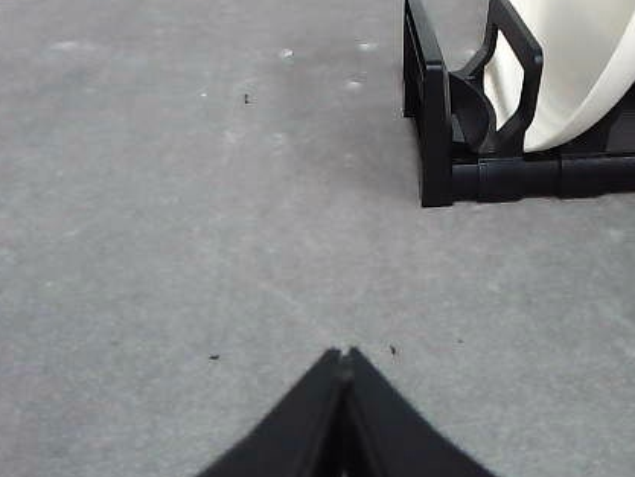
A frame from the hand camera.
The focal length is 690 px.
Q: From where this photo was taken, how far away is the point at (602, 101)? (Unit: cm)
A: 30
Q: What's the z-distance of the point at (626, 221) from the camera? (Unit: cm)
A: 34
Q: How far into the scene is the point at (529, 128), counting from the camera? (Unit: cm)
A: 35
